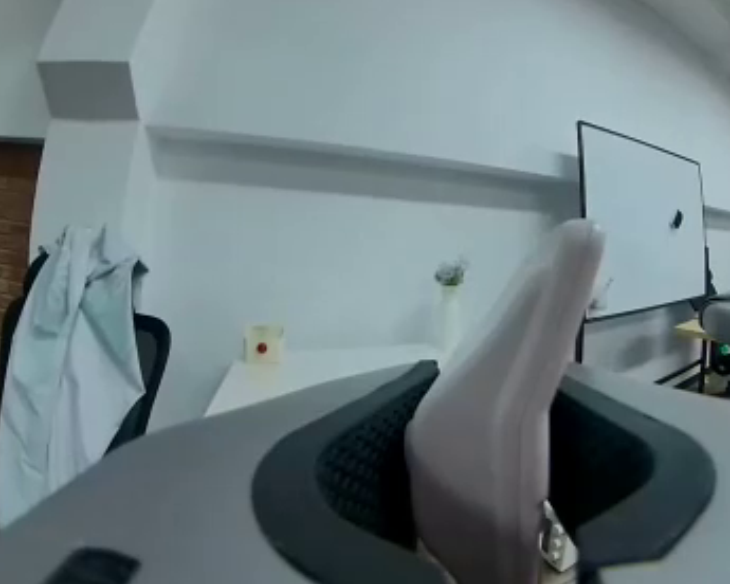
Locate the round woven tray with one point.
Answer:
I don't see any round woven tray in this image.
Camera distance of the whiteboard, in centimeters?
Answer:
113.5 centimeters
